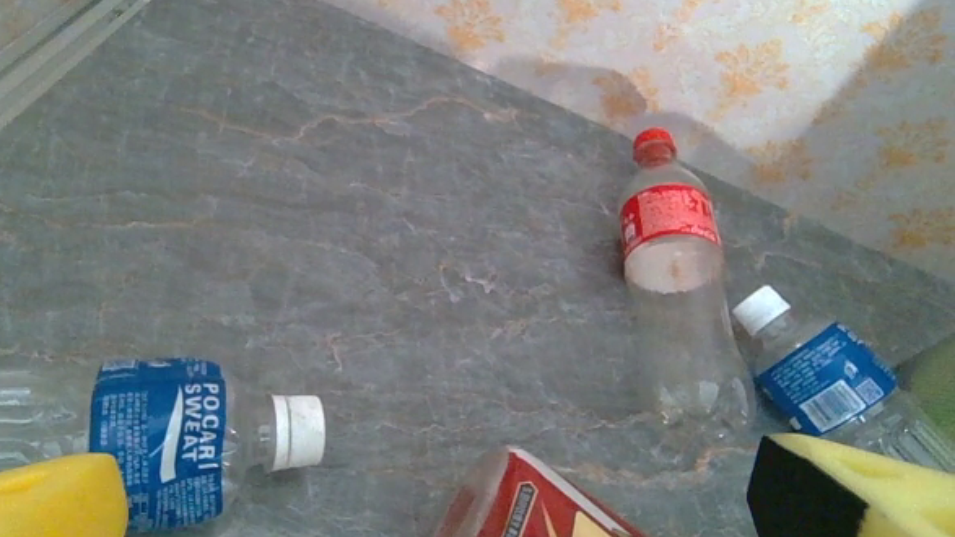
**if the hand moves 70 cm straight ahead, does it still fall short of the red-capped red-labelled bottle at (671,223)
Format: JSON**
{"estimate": false}

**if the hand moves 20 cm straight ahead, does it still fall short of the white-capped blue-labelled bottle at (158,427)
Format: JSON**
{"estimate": false}

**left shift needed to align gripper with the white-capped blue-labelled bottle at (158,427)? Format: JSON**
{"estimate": true}

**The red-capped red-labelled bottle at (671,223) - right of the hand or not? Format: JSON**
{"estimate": true}

